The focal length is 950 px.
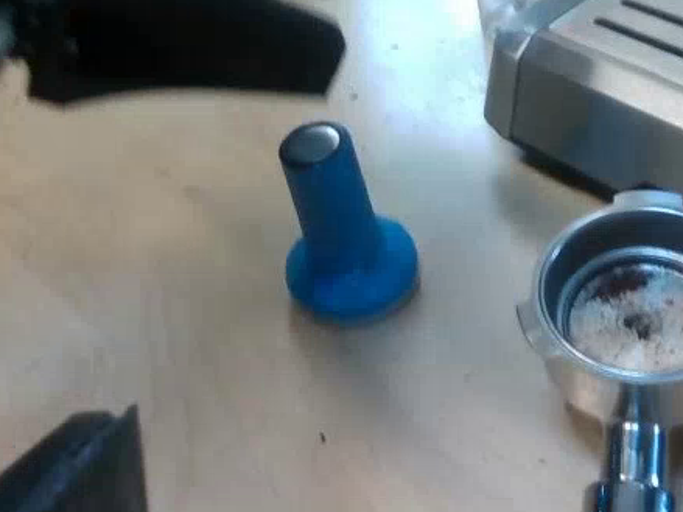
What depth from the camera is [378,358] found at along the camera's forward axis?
0.338 meters

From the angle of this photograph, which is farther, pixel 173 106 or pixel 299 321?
pixel 173 106

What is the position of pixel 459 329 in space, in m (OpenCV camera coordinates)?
(0.042, 0.026, 0.340)

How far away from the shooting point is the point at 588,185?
0.375 meters

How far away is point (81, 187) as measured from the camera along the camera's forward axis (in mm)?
447

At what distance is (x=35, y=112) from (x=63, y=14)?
0.288 m

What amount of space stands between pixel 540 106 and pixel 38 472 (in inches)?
11.76

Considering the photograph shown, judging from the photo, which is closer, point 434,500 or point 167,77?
point 167,77

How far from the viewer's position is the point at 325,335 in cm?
35.1

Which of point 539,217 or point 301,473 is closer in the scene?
point 301,473

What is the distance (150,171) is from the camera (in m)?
0.445

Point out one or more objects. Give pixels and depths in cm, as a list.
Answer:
- metal holder (649, 318): 27.0 cm
- blue tamper (343, 241): 33.2 cm

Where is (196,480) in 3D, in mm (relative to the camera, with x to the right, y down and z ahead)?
(-48, 74, 321)

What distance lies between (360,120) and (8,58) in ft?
0.738

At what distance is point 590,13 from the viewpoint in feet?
1.179

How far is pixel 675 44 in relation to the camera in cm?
33.5

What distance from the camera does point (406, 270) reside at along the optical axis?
1.148 ft

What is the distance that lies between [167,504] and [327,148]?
12.7 centimetres
